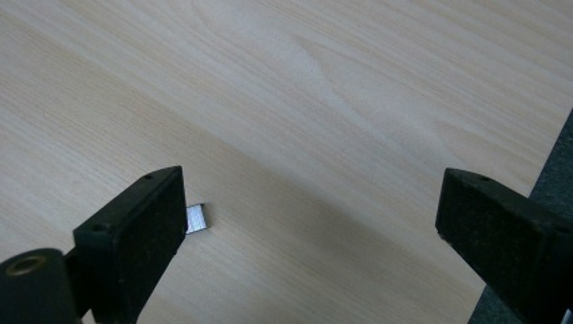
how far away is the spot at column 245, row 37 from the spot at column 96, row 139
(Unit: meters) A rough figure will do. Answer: ~0.10 meters
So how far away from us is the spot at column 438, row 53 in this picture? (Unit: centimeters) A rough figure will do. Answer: About 16 centimeters.
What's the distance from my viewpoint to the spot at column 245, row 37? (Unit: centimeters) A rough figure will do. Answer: Looks like 16 centimeters.
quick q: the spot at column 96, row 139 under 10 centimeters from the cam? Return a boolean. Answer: False
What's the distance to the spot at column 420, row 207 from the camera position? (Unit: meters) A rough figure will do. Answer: 0.14 meters from the camera.
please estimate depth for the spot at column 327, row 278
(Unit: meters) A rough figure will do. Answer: 0.14 meters from the camera.
